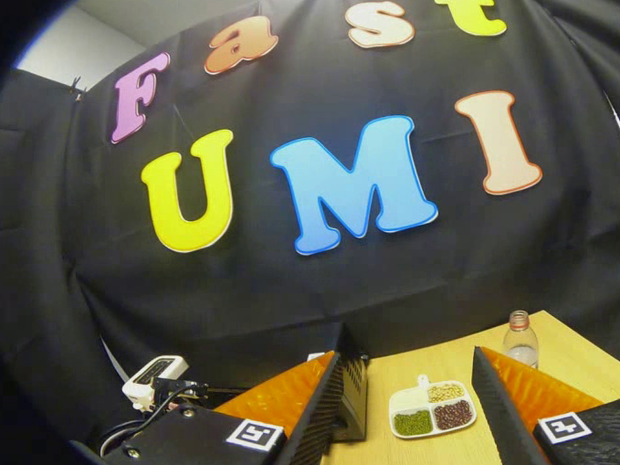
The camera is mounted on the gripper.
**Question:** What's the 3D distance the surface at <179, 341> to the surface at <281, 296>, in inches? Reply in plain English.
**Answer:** The estimated distance from the surface at <281, 296> to the surface at <179, 341> is 15.8 inches.

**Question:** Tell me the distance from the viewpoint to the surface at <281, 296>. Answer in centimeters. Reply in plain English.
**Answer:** The surface at <281, 296> appears at a camera distance of 73.3 centimeters.

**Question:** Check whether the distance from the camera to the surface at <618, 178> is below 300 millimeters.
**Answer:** No

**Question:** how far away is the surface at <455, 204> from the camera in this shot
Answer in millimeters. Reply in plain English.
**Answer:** In this image, the depth of the surface at <455, 204> is roughly 626 millimeters.

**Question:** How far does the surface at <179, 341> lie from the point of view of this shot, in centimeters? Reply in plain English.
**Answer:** The surface at <179, 341> is at a depth of 79.1 centimeters.

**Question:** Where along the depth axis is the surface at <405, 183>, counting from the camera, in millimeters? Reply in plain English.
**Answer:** Measured from the camera, the surface at <405, 183> is 644 millimeters away.

